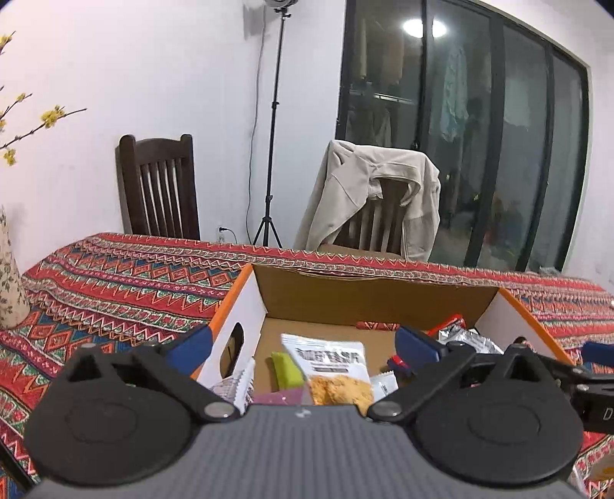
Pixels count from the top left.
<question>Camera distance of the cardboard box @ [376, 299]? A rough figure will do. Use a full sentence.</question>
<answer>The distance from the camera to the cardboard box @ [376, 299] is 0.3 m.</answer>
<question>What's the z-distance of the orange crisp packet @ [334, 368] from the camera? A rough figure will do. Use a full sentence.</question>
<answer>The camera is separated from the orange crisp packet @ [334, 368] by 0.2 m.</answer>
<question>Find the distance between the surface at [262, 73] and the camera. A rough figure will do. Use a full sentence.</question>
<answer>The surface at [262, 73] sits 1.4 m from the camera.</answer>
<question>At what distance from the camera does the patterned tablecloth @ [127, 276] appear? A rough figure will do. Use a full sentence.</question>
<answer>The camera is separated from the patterned tablecloth @ [127, 276] by 0.4 m.</answer>
